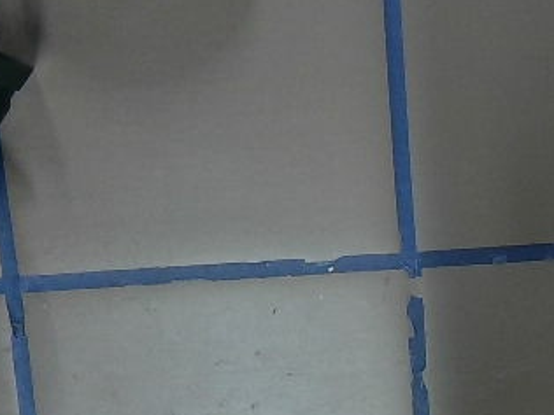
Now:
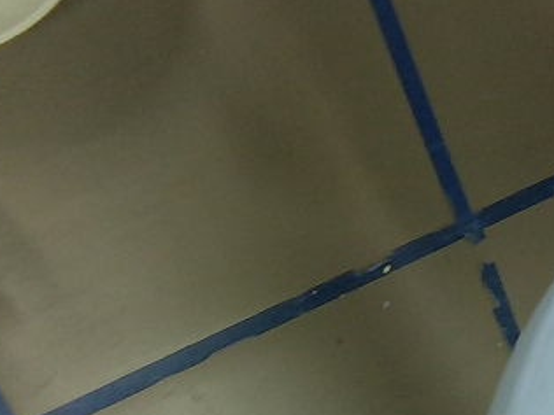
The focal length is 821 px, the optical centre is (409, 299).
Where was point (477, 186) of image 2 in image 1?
[427, 232]
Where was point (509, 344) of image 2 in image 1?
[413, 371]
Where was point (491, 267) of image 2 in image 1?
[418, 301]
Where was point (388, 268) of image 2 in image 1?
[332, 269]
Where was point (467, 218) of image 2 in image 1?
[411, 254]
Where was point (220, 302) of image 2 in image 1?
[193, 243]
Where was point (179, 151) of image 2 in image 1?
[203, 118]
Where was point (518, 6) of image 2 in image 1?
[509, 98]
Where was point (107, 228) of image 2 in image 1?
[131, 156]
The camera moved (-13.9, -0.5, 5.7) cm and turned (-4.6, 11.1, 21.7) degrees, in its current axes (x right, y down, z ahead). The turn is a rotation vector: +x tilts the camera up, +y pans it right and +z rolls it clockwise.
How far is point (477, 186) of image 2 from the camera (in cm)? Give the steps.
In image 1: (427, 232)
Lens distortion: small
With the camera's turn undone = (427, 232) rotated by (4.6, -11.1, -21.7) degrees = (230, 193)
Disparity in x = 230 - 477 = -247 px
Pixels from centre = 230 - 409 = -179 px
Depth = (focal length * move right - pixels from centre * move ahead) / disparity = (821 * (-13.9) - (-179) * 5.7) / (-247) = (-11411.9 - (-1020.3)) / (-247) = -10391.6 / (-247) = 42.1 cm
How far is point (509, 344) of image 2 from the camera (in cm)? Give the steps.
In image 1: (413, 371)
Lens distortion: small
With the camera's turn undone = (413, 371) rotated by (4.6, -11.1, -21.7) degrees = (271, 330)
Disparity in x = 271 - 509 = -238 px
Pixels from centre = 271 - 409 = -138 px
Depth = (focal length * move right - pixels from centre * move ahead) / disparity = (821 * (-13.9) - (-138) * 5.7) / (-238) = (-11411.9 - (-786.6)) / (-238) = -10625.3 / (-238) = 44.6 cm
